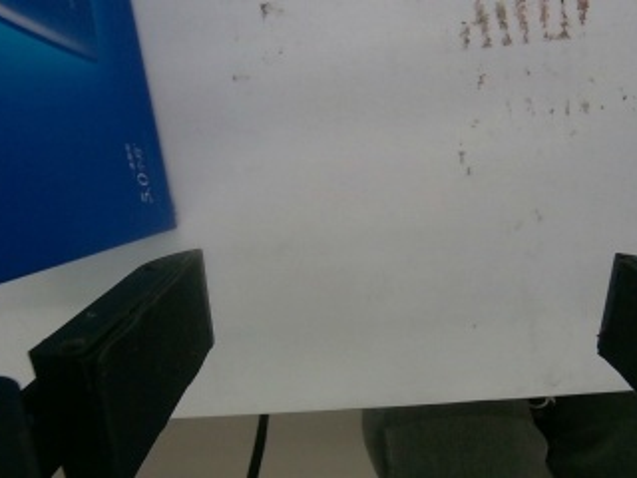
Going by depth from the camera, is the spot at [616, 321] the nearer one relative to the spot at [518, 241]? Return a boolean.

True

Going by depth from the camera, is the spot at [307, 343] the nearer one relative to the spot at [550, 24]? Return a boolean.

False

Going by depth from the camera, is the spot at [190, 307] the nearer one relative to the spot at [458, 206]? Return a boolean.

True

Report the depth value at the spot at [506, 357]. Tell me briefly.

From where the picture was taken, the spot at [506, 357] is about 10.7 in away.

